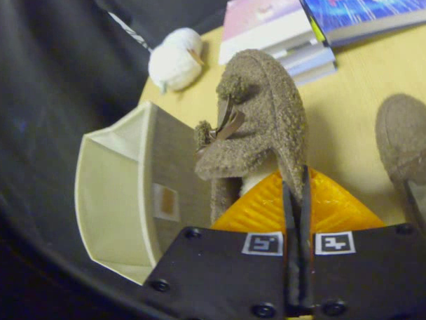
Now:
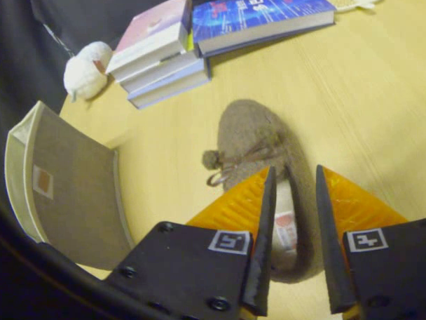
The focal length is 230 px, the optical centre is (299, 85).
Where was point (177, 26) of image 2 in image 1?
[301, 14]
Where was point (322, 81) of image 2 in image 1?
out of view
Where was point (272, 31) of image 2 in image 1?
[397, 23]
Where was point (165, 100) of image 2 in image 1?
hidden
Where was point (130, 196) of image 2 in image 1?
hidden
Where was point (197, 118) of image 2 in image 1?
[333, 111]
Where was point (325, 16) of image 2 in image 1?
out of view
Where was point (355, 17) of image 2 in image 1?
out of view
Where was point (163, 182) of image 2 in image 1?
hidden
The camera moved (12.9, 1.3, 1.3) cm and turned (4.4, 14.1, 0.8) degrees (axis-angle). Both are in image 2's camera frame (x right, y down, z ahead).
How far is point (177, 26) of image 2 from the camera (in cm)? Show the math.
In image 1: (301, 14)
Lens distortion: too large to triangulate
Depth by eye ~ 36.5 cm
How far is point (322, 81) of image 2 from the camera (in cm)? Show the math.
In image 1: out of view, so can't triangulate
Depth by eye ~ 35.8 cm
